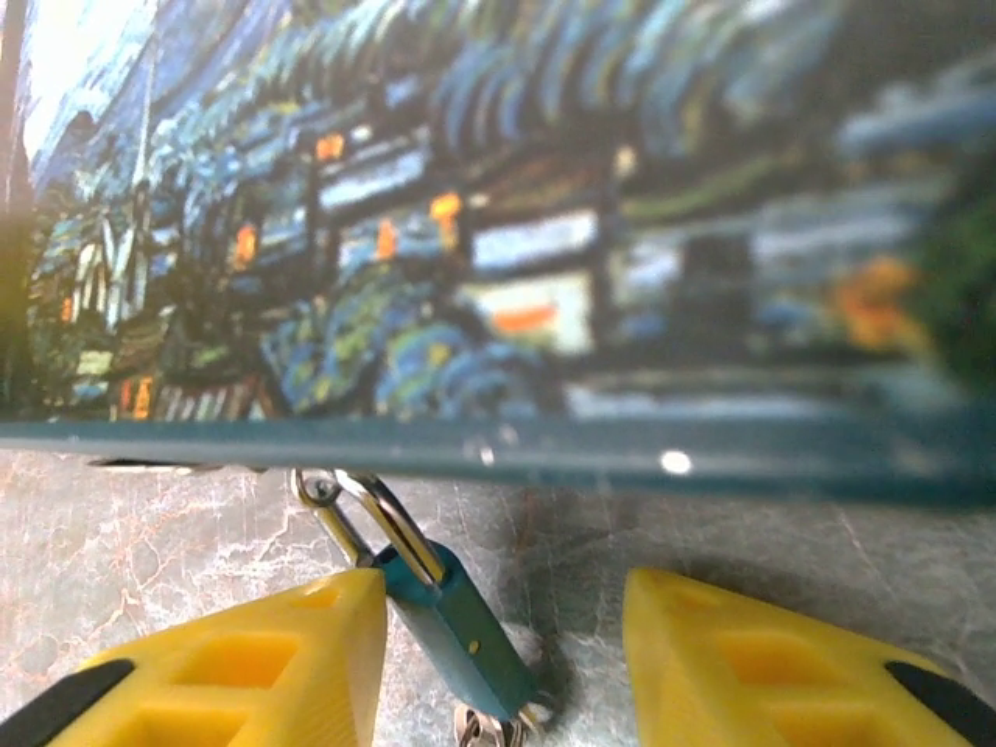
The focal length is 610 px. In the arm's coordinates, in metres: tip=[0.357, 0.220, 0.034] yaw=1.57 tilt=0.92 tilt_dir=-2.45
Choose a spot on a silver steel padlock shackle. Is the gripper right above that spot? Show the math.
Silver steel padlock shackle: at (371, 494)
Where the gripper would land: (571, 585)
Offset right in the picture ≈ -0.010 m
Offset up in the picture ≈ 0.015 m
Picture right, in the arm's axes = (cos(yaw), sin(yaw)) = (cos(1.57), sin(1.57)) = (0.001, 1.000)
Picture up, in the arm's axes = (-sin(yaw), cos(yaw)) = (-1.000, 0.001)
Move = offset right · picture right + offset up · picture up = -0.010 · (0.001, 1.000) + 0.015 · (-1.000, 0.001) = (-0.015, -0.010) m
Target = tip + move = (0.357, 0.220) + (-0.015, -0.010) = (0.342, 0.210) m
Distance to move = √((-0.015)² + (-0.010)²) = 0.018 m
Lined up (within 0.02 m)? 0.018 < 0.02, so yes
